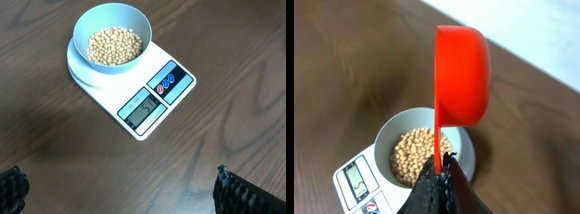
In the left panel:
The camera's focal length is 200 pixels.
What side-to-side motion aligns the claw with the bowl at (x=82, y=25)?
0.063 metres left

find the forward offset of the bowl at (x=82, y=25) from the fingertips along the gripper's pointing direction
0.280 metres

